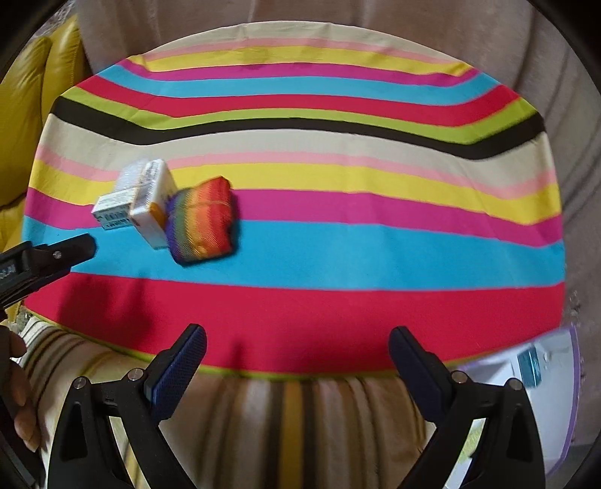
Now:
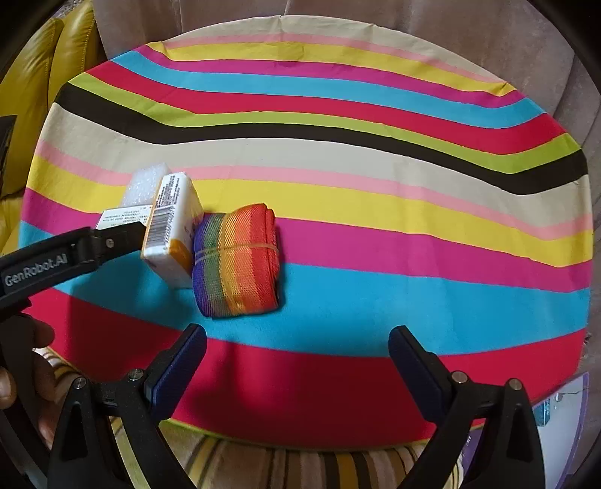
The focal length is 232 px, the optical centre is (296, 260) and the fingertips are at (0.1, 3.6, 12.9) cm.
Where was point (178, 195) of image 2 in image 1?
[157, 174]
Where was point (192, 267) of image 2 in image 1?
[166, 223]
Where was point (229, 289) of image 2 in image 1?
[193, 238]
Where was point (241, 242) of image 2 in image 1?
[202, 202]
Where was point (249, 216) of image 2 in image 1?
[210, 185]
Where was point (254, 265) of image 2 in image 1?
[211, 216]
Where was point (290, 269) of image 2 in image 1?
[243, 223]
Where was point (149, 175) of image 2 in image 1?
[135, 167]
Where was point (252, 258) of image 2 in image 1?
[210, 211]
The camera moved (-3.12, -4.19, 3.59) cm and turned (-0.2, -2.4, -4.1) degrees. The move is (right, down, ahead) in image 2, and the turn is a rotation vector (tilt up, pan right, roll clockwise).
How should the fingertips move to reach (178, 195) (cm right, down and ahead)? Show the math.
In image 1: (157, 174)
Lens distortion: too large to triangulate
Estimated depth ≈ 13.8 cm
Right of the camera ≈ -8.0 cm
Down from the camera ≈ -4.3 cm
From the fingertips = (right, down, depth) - fingertips = (-8.0, -4.3, 13.8) - (0.1, 3.6, 12.9) = (-8.1, -7.9, 0.9) cm
Is that point where the fingertips would close? no
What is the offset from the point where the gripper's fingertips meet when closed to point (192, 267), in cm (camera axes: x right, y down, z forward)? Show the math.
In image 1: (166, 223)
Lens distortion: too large to triangulate
Estimated depth ≈ 14.4 cm
Right of the camera ≈ -6.9 cm
Down from the camera ≈ 0.5 cm
From the fingertips = (right, down, depth) - fingertips = (-6.9, 0.5, 14.4) - (0.1, 3.6, 12.9) = (-7.0, -3.1, 1.5) cm
Is that point where the fingertips would close? no
